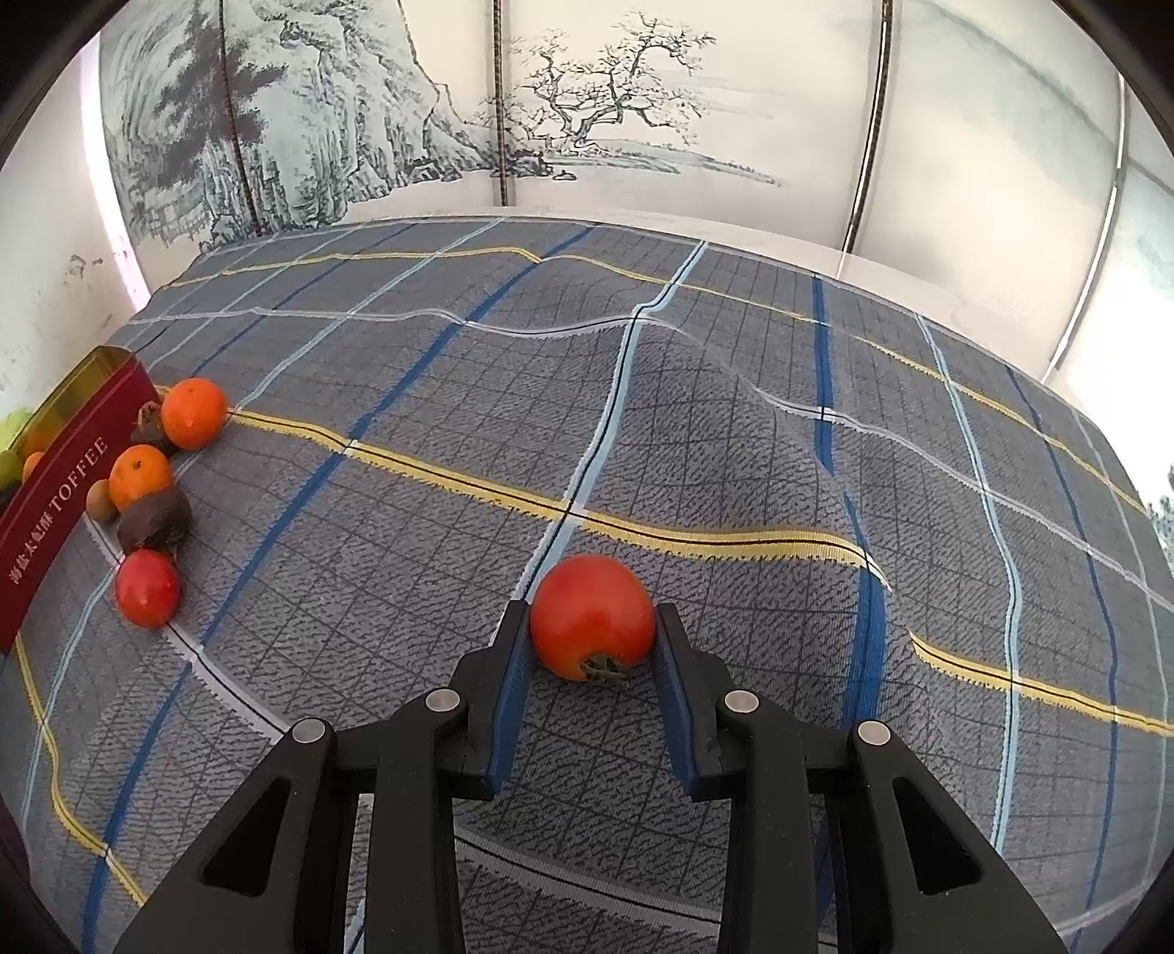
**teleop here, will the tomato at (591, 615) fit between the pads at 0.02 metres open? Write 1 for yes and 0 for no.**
0

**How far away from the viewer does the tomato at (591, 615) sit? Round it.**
0.10 metres

